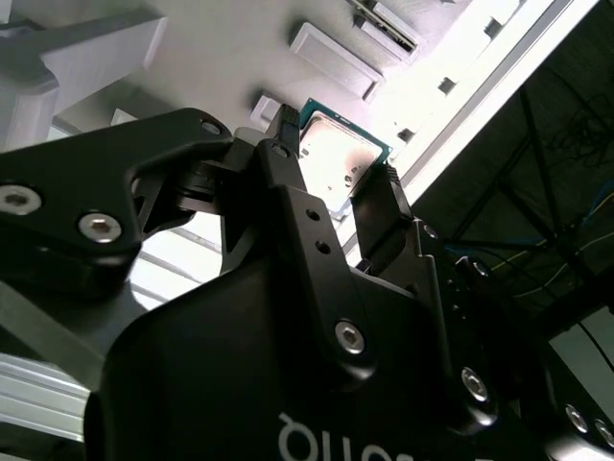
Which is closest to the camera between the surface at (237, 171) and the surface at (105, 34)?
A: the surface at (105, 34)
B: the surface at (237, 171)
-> B: the surface at (237, 171)
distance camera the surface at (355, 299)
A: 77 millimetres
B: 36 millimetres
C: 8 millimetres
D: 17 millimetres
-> A: 77 millimetres
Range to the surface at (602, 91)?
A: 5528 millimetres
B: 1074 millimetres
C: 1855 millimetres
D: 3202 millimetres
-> B: 1074 millimetres
